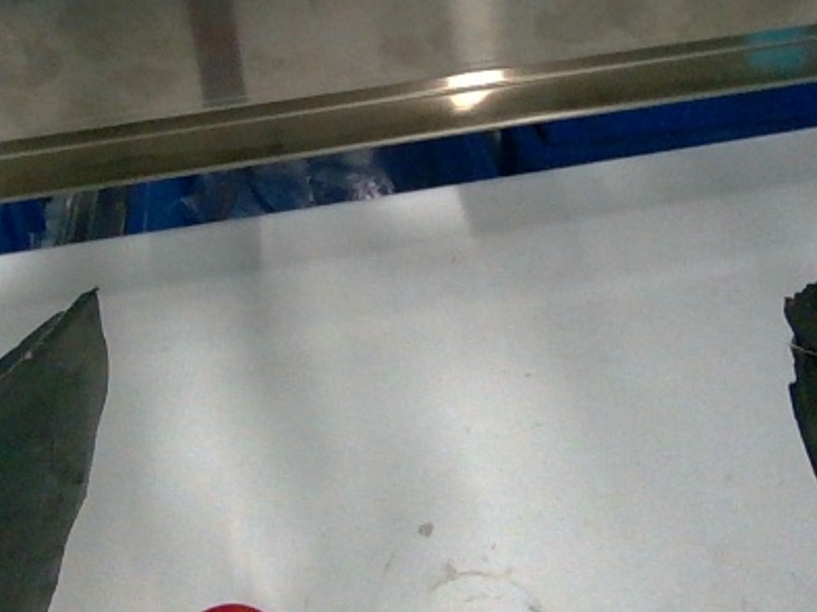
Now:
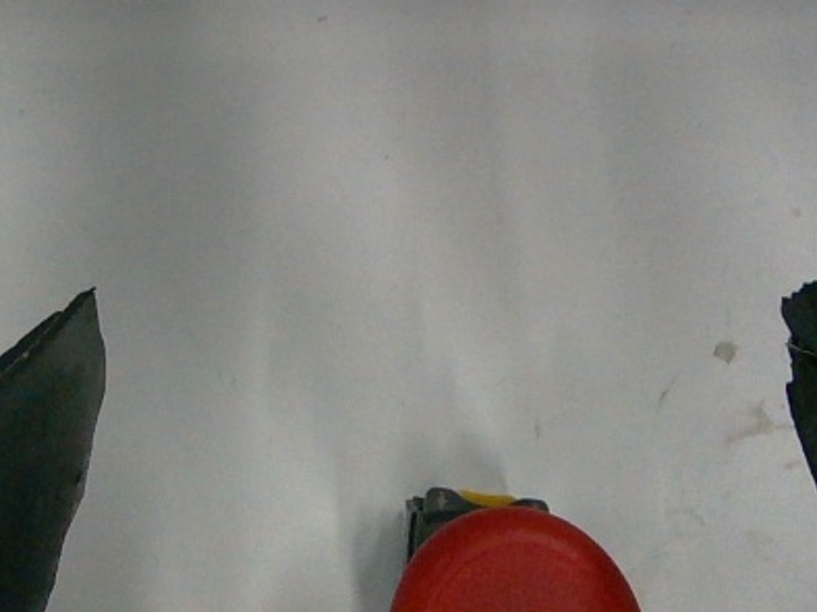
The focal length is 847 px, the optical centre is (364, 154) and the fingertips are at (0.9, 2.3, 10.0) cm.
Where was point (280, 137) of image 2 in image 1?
[138, 431]
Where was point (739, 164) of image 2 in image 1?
[432, 403]
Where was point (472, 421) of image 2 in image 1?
[263, 603]
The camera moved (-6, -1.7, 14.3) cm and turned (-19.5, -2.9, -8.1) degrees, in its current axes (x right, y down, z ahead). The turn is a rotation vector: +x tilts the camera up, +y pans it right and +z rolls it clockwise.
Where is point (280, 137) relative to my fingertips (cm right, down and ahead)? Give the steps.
In image 1: (138, 431)
Lens distortion: small
Without the rotation = (138, 431) rotated by (19.5, 2.9, 8.1) degrees = (178, 104)
Parallax in x = 178 − 280 = -102 px
Pixels from centre = 178 − 364 = -186 px
Depth = (focal length × move right − pixels from centre × move ahead) ÷ parallax = (847 × (-6) − (-186) × 14.3) ÷ (-102) = (-5082 − (-2659.8)) ÷ (-102) = -2422.2 ÷ (-102) = 23.7 cm
Right of the camera = (x − centre x) × depth ÷ focal length = (280 − 364) × 23.7 ÷ 847 = -2.4 cm
Down from the camera = (y − centre y) × depth ÷ focal length = (137 − 154) × 23.7 ÷ 847 = -0.5 cm
Offset = (right, down, depth) − fingertips = (-2.4, -0.5, 23.7) − (0.9, 2.3, 10.0) = (-3.3, -2.8, 13.7) cm
Between the fingers? no
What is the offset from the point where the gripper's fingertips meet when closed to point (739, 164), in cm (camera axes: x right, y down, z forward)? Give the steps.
In image 1: (432, 403)
Lens distortion: small
Without the rotation = (432, 403) rotated by (19.5, 2.9, 8.1) degrees = (457, 119)
Parallax in x = 457 − 739 = -282 px
Pixels from centre = 457 − 364 = 93 px
Depth = (focal length × move right − pixels from centre × move ahead) ÷ parallax = (847 × (-6) − 93 × 14.3) ÷ (-282) = (-5082 − 1329.9) ÷ (-282) = -6411.9 ÷ (-282) = 22.7 cm
Right of the camera = (x − centre x) × depth ÷ focal length = (739 − 364) × 22.7 ÷ 847 = 10.1 cm
Down from the camera = (y − centre y) × depth ÷ focal length = (164 − 154) × 22.7 ÷ 847 = 0.3 cm
Offset = (right, down, depth) − fingertips = (10.1, 0.3, 22.7) − (0.9, 2.3, 10.0) = (9.2, -2.0, 12.7) cm
Between the fingers? no
